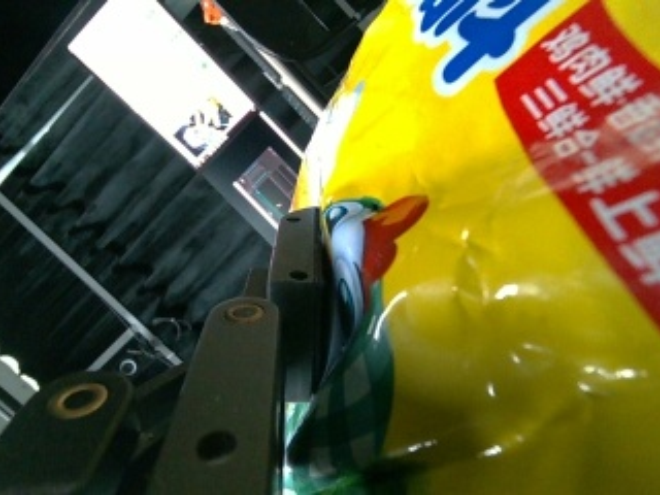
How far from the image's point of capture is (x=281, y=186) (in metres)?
1.864

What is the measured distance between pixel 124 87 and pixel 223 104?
1.398 feet

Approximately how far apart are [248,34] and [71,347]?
214.1 cm

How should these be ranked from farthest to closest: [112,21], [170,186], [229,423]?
[170,186] → [112,21] → [229,423]

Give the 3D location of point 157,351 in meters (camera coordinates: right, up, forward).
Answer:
(-0.953, -0.576, 2.467)

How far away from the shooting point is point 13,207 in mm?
2382

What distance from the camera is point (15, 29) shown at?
168.2 cm

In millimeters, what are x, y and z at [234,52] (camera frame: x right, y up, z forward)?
(-417, 849, 1941)

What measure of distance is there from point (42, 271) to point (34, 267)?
50 mm

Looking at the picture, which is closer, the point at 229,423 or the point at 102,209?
the point at 229,423

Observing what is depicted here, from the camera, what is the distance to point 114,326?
2.472 meters

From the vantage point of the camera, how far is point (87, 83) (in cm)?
228.6

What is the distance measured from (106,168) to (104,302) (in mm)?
732

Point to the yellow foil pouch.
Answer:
(551, 269)

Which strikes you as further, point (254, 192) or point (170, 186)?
point (170, 186)

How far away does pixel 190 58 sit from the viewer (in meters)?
1.840

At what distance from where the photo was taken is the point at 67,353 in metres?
2.501

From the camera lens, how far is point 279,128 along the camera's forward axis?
1.846 m
